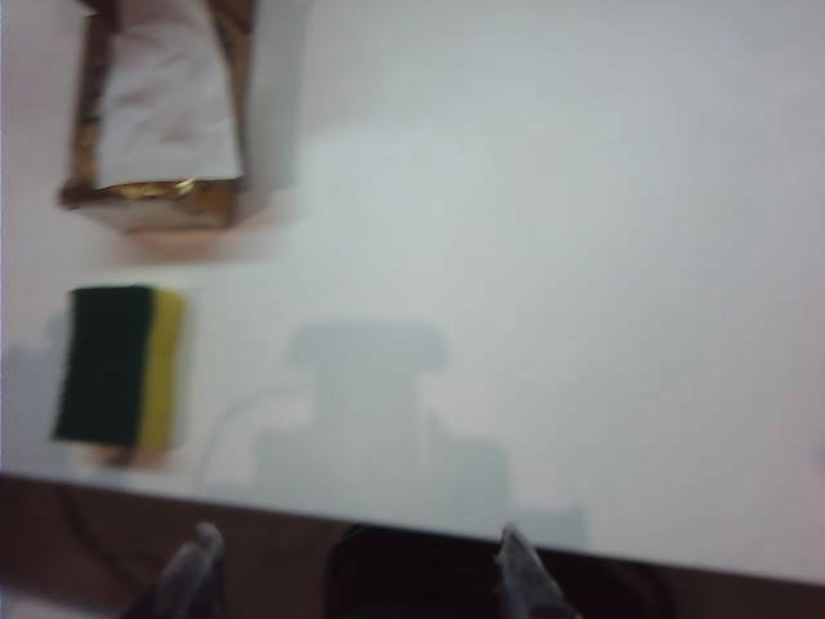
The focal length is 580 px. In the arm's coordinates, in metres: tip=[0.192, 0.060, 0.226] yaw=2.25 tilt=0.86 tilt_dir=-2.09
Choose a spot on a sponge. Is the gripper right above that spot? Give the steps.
Sponge: pixel (119, 386)
Where the gripper would land: (572, 483)
Error right in the image ≈ -0.267 m
Error up in the image ≈ 0.047 m
Image right, in the arm's axes = (cos(yaw), sin(yaw)) = (cos(2.25), sin(2.25)) = (-0.628, 0.778)
Image up, in the arm's axes = (-sin(yaw), cos(yaw)) = (-0.778, -0.628)
Move = error right × image right + error up × image up = -0.267 × (-0.628, 0.778) + 0.047 × (-0.778, -0.628) = (0.131, -0.237) m
Goal = tip + move = (0.192, 0.060) + (0.131, -0.237) = (0.323, -0.177) m
Distance to move = √(0.131² + (-0.237)²) = 0.271 m
Lined up (within 0.02 m)? 0.271 ≥ 0.02, so no
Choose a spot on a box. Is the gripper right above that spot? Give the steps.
Box: pixel (187, 203)
Where the gripper would land: (572, 483)
Error right in the image ≈ -0.209 m
Error up in the image ≈ 0.152 m
Image right, in the arm's axes = (cos(yaw), sin(yaw)) = (cos(2.25), sin(2.25)) = (-0.628, 0.778)
Image up, in the arm's axes = (-sin(yaw), cos(yaw)) = (-0.778, -0.628)
Move = error right × image right + error up × image up = -0.209 × (-0.628, 0.778) + 0.152 × (-0.778, -0.628) = (0.013, -0.258) m
Goal = tip + move = (0.192, 0.060) + (0.013, -0.258) = (0.205, -0.198) m
Distance to move = √(0.013² + (-0.258)²) = 0.258 m
Lined up (within 0.02 m)? 0.258 ≥ 0.02, so no
